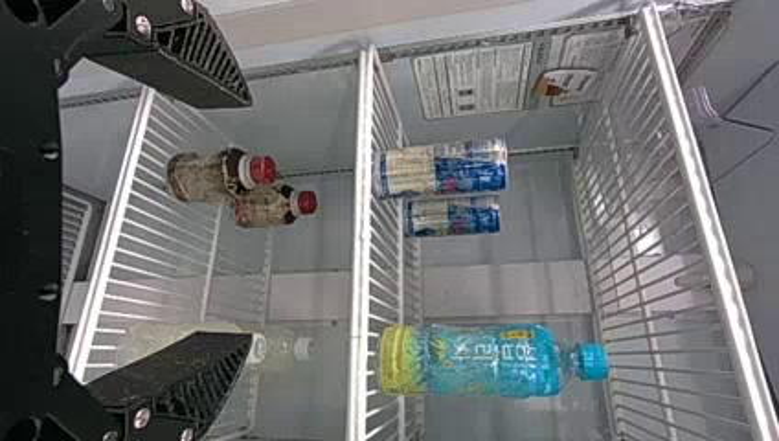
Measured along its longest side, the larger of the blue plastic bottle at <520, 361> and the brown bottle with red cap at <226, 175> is the blue plastic bottle.
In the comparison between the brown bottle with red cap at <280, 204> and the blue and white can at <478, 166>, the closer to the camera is the blue and white can.
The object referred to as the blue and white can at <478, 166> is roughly 12.9 centimetres long.
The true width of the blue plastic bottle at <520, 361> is 6.1 centimetres.
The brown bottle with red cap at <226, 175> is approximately 6.3 centimetres in width.
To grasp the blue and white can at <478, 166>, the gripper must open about 5.1 centimetres.
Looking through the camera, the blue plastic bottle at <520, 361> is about 35.0 centimetres away.
